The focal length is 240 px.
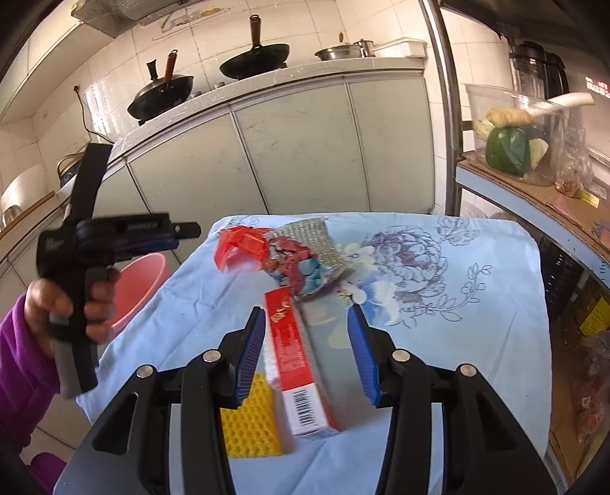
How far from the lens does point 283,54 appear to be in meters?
0.702

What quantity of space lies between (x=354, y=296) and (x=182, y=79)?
3.272 ft

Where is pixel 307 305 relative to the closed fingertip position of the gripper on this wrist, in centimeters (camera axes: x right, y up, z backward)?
(0.1, -2.1, -11.9)

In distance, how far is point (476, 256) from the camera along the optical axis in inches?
8.42

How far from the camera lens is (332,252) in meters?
0.291

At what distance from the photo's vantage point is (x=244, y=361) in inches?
3.06

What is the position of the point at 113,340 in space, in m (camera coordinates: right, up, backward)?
(-0.292, -0.136, -0.249)

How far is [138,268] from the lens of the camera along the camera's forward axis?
44.6 cm

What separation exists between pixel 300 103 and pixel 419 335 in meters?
0.736

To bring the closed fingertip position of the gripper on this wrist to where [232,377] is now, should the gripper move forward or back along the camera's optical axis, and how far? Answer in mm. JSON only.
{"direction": "back", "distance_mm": 61}

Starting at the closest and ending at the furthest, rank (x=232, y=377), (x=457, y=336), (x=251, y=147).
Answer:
(x=232, y=377) < (x=457, y=336) < (x=251, y=147)

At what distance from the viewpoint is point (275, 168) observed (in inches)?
29.61

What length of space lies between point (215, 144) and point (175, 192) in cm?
21.1

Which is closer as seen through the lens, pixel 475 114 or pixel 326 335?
pixel 326 335

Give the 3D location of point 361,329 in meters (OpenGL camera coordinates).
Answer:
(0.024, -0.033, -0.095)

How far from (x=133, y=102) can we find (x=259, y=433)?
111.8 centimetres

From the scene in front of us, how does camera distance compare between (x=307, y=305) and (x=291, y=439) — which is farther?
(x=307, y=305)

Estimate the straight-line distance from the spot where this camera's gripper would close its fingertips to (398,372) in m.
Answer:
0.068

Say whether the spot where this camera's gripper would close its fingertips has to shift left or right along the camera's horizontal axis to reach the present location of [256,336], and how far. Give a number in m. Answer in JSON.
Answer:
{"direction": "left", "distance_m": 0.023}

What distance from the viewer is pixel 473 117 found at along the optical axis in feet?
1.030

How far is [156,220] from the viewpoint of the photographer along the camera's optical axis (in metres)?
0.165

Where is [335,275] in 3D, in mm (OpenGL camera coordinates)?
(33, -26, -254)

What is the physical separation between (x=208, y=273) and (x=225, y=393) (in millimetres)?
303

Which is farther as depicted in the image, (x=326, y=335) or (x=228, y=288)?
(x=228, y=288)

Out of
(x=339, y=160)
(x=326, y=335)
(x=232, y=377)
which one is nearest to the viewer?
(x=232, y=377)

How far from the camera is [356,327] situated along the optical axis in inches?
4.00

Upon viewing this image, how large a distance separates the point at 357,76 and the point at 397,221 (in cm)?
66.7
